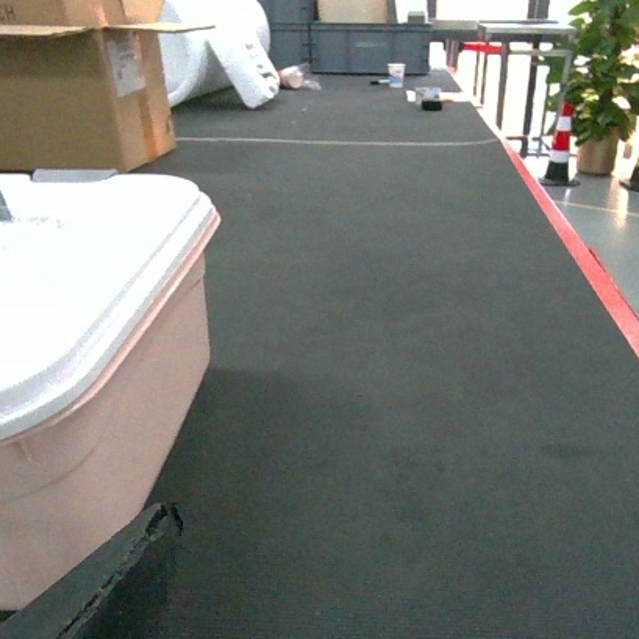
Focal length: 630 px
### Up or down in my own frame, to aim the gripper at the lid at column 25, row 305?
down

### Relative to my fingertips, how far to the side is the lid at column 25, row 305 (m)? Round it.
left: 0.18 metres

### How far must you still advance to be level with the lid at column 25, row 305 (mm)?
203 millimetres

